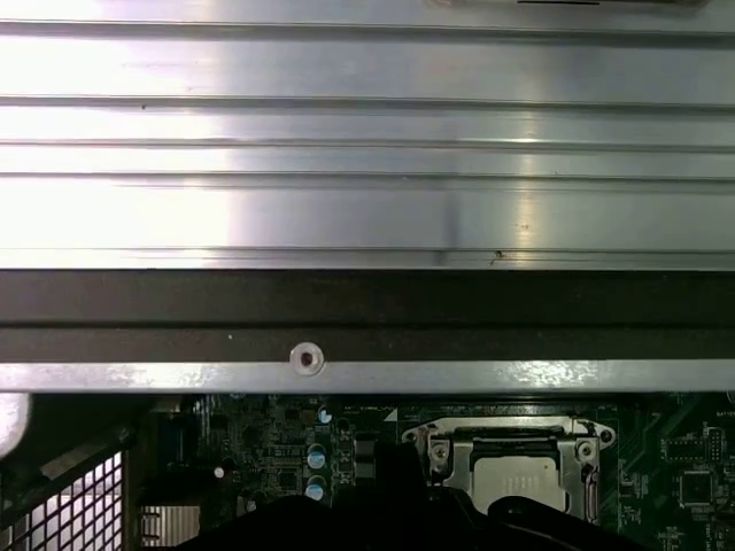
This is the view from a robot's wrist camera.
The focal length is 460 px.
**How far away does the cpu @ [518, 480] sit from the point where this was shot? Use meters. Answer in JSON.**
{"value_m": 0.208}

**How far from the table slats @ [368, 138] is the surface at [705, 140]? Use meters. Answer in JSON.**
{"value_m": 0.180}

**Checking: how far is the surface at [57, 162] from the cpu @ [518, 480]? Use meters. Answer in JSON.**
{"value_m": 0.275}

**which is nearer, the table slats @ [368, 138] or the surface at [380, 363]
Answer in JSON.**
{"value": "surface at [380, 363]"}

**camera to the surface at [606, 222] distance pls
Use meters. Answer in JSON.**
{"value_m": 0.237}

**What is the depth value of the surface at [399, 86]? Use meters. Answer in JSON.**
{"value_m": 0.237}

